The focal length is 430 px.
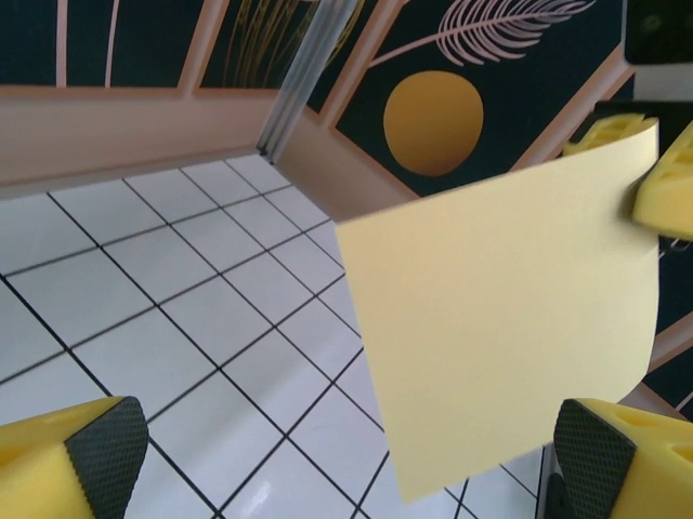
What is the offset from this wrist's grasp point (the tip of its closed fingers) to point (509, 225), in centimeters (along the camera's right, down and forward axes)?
(6.4, -4.9, 7.6)

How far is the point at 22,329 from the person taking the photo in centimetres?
38.1

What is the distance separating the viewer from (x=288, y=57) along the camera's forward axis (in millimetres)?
772

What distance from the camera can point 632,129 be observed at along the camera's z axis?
20.8 cm

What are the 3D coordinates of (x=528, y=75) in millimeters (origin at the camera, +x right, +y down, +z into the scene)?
(286, -290, 659)

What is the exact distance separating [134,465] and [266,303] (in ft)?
1.557

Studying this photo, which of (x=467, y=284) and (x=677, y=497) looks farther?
(x=467, y=284)

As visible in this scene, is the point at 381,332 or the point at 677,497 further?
the point at 381,332

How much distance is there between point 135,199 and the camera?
573 mm

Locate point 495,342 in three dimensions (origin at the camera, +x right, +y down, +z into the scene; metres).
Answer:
(0.068, 0.036, 0.193)

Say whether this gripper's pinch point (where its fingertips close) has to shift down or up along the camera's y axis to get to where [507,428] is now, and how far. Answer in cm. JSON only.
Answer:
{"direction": "down", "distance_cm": 5.0}

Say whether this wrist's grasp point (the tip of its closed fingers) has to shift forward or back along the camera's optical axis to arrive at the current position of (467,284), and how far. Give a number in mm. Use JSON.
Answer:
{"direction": "forward", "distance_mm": 83}

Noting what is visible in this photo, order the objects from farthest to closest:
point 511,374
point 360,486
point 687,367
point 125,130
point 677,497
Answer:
point 687,367, point 125,130, point 360,486, point 511,374, point 677,497

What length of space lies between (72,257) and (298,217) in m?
0.365

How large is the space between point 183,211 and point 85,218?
0.130 m

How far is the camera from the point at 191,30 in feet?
1.841

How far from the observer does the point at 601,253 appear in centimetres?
18.8

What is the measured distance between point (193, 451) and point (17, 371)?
161 mm

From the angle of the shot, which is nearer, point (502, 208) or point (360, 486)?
point (502, 208)

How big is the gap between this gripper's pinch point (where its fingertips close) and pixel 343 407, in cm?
43.5

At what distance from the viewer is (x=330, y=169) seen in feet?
2.837

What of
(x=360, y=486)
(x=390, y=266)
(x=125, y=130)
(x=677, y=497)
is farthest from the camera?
(x=125, y=130)

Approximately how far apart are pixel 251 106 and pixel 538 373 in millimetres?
718

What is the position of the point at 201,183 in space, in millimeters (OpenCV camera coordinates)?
(-224, -124, 672)

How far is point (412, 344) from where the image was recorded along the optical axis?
0.599 feet

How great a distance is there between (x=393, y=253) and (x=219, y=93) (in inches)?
24.76

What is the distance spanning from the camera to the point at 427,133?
2.499ft
